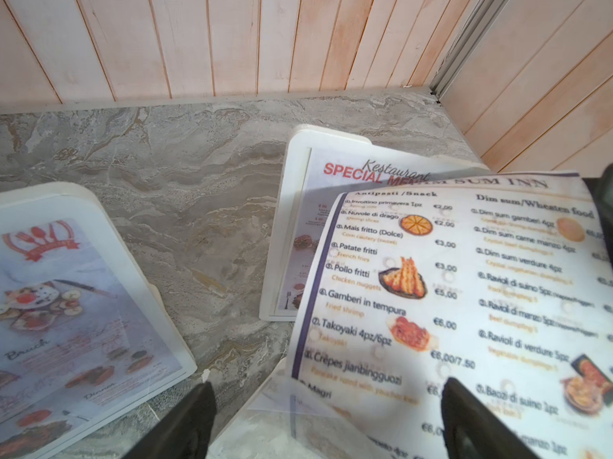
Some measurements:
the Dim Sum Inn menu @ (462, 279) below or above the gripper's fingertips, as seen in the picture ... above
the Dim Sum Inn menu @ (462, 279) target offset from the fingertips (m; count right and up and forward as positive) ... (0.07, 0.01, 0.05)
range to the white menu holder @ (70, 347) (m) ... 0.16
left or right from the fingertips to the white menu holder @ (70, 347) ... left
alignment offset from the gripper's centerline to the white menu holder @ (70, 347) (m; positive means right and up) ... (-0.15, -0.04)
